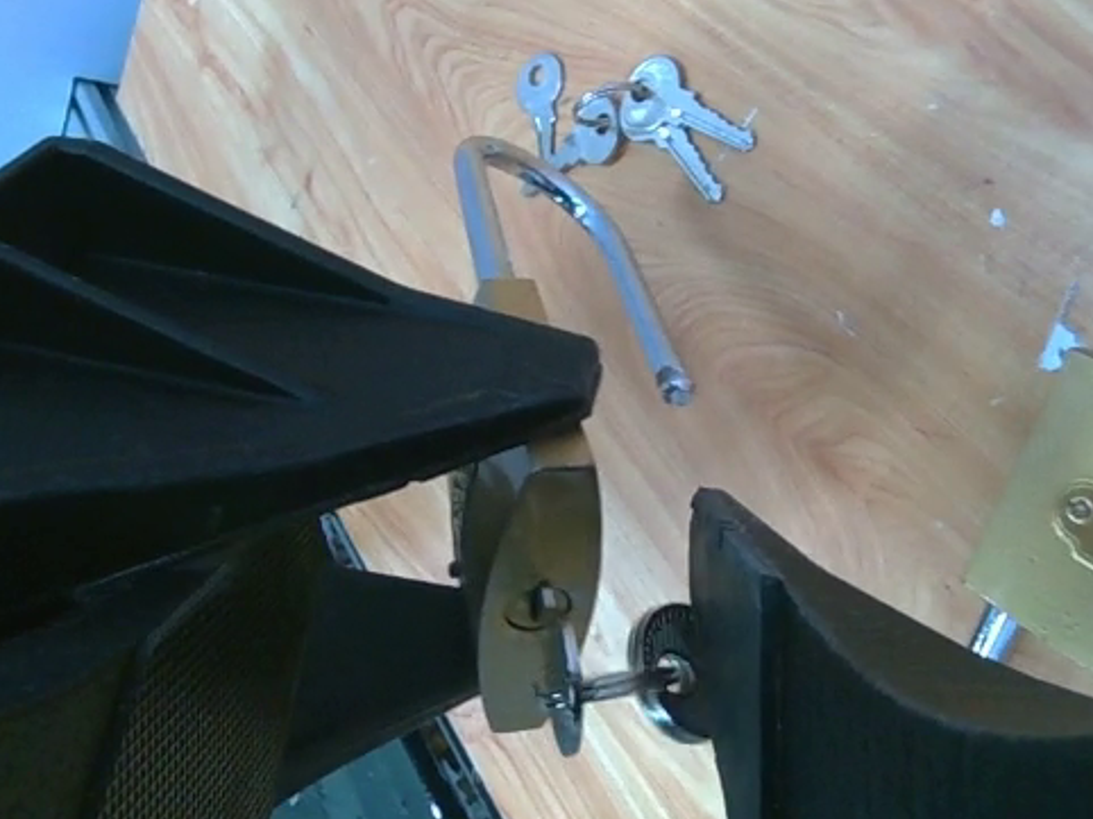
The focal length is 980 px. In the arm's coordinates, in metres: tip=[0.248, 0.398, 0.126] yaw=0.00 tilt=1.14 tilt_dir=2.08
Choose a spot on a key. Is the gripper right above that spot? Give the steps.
Key: pixel (656, 71)
Spot straight below the gripper: (505, 512)
Error right in the picture ≈ -0.051 m (measured parallel to the ground, though from here the point appears right of the landing spot)
Error up in the picture ≈ 0.108 m
Picture right, in the arm's axes = (cos(yaw), sin(yaw)) = (cos(0.00), sin(0.00)) = (1.000, 0.000)
Picture up, in the arm's axes = (-sin(yaw), cos(yaw)) = (0.000, 1.000)
Move = error right × picture right + error up × picture up = -0.051 × (1.000, 0.000) + 0.108 × (0.000, 1.000) = (-0.051, 0.108) m
Goal = tip + move = (0.248, 0.398) + (-0.051, 0.108) = (0.197, 0.506) m
Length of the move = √((-0.051)² + 0.108²) = 0.119 m
Lined up (within 0.02 m)? 0.119 ≥ 0.02, so no
